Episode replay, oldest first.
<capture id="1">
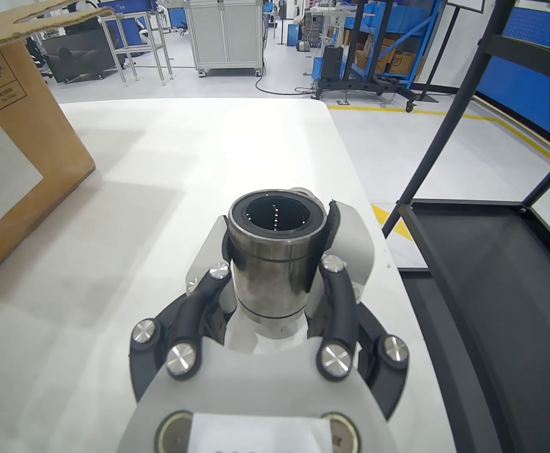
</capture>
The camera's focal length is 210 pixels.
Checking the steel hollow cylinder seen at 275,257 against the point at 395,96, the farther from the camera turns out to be the point at 395,96.
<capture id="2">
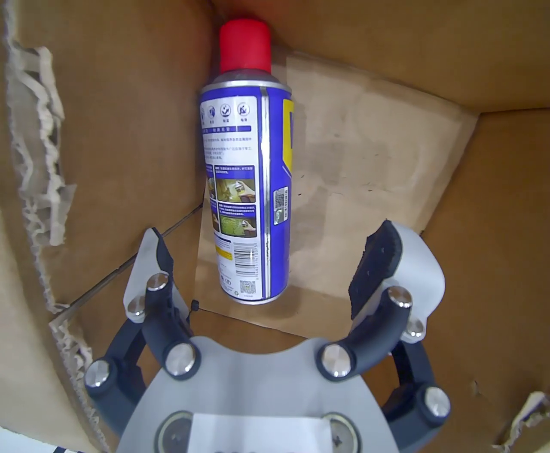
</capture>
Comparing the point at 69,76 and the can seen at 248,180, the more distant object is the can seen at 248,180.
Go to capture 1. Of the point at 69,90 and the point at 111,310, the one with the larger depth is the point at 69,90.
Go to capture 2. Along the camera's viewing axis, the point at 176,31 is 0.10 metres out.
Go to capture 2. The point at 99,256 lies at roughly 0.10 metres from the camera.
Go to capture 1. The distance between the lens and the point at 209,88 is 2.50 metres.
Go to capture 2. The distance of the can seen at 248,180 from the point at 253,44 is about 0.08 metres.
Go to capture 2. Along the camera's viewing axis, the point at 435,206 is 0.18 metres out.
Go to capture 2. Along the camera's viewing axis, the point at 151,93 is 0.10 metres out.
